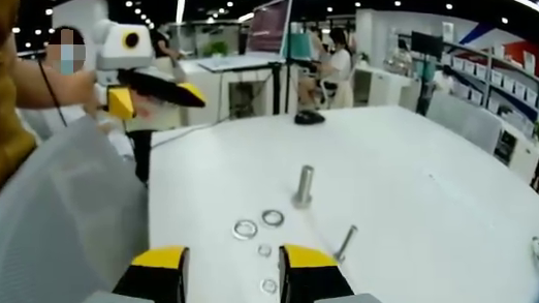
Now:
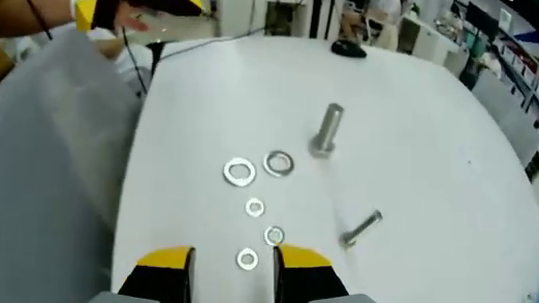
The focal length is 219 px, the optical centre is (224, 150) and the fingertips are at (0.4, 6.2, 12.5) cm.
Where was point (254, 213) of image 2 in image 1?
[261, 256]
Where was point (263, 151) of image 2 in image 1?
[258, 211]
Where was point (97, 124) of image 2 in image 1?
[104, 205]
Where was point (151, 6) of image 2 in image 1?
[158, 97]
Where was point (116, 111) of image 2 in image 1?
[120, 192]
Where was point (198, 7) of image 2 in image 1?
[201, 100]
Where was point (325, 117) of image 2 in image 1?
[301, 177]
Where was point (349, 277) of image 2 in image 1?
[349, 281]
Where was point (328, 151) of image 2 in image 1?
[308, 202]
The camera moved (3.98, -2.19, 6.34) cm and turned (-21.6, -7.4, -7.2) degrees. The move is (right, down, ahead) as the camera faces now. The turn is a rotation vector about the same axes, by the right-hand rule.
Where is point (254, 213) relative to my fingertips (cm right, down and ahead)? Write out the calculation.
Same point in image 1: (261, 256)
Lens distortion: too large to triangulate
Depth by eye ≈ 19.9 cm
Right of the camera ≈ 2.8 cm
Down from the camera ≈ 5.9 cm
From the fingertips = (right, down, depth) - fingertips = (2.8, 5.9, 19.9) - (0.4, 6.2, 12.5) = (2.4, -0.3, 7.4) cm
Between the fingers? no
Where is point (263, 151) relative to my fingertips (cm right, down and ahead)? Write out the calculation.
Same point in image 1: (258, 211)
Lens distortion: small
Corrected for the turn = (258, 211) rotated by (21.6, 7.4, 7.2) degrees = (283, 133)
Parallax in x = 283 - 263 = 20 px
Pixels from centre = 283 - 224 = 59 px
Depth = (focal length · move right - pixels from centre · move ahead) / parallax = (219 · 3.98 - 59 · 6.34) / 20 = (871.62 - 374.06) / 20 = 497.56 / 20 = 24.9 cm
Right of the camera = (x - centre x) · depth / focal length = (263 - 224) · 24.9 / 219 = 4.4 cm
Down from the camera = (y - centre y) · depth / focal length = (151 - 150) · 24.9 / 219 = 0.1 cm
From the fingertips = (right, down, depth) - fingertips = (4.4, 0.1, 24.9) - (0.4, 6.2, 12.5) = (4.0, -6.1, 12.4) cm
Between the fingers? no
